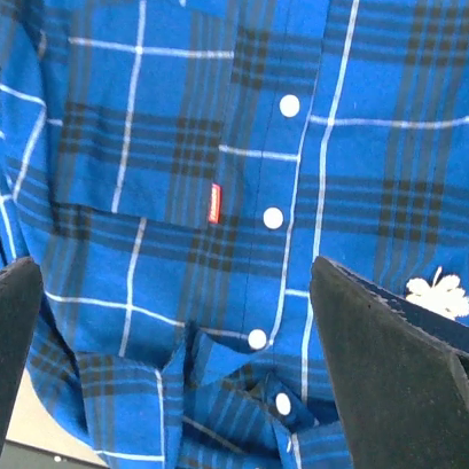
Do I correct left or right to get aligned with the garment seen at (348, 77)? Right
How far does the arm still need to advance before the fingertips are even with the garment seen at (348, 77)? Around 0.171 meters
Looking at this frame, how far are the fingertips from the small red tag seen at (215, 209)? Around 0.162 meters
